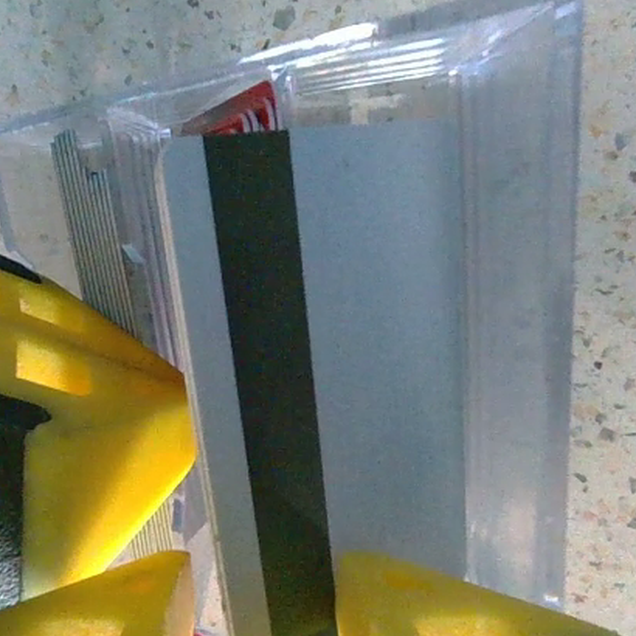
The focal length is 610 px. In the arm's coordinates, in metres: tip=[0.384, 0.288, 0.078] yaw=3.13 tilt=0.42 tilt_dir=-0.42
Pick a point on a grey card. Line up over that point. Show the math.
Grey card: at (362, 332)
Going straight down, the gripper lands at: (264, 579)
Error right in the image ≈ 0.011 m
Error up in the image ≈ 0.036 m
Image right, in the arm's axes = (cos(yaw), sin(yaw)) = (cos(3.13), sin(3.13)) = (-1.000, 0.012)
Image up, in the arm's axes = (-sin(yaw), cos(yaw)) = (-0.012, -1.000)
Move = error right * image right + error up * image up = 0.011 * (-1.000, 0.012) + 0.036 * (-0.012, -1.000) = (-0.011, -0.036) m
Target = tip + move = (0.384, 0.288) + (-0.011, -0.036) = (0.373, 0.252) m
Distance to move = sqrt((-0.011)^2 + (-0.036)^2) = 0.038 m
Lined up before moving (within 0.02 m)? 0.038 >= 0.02, so no
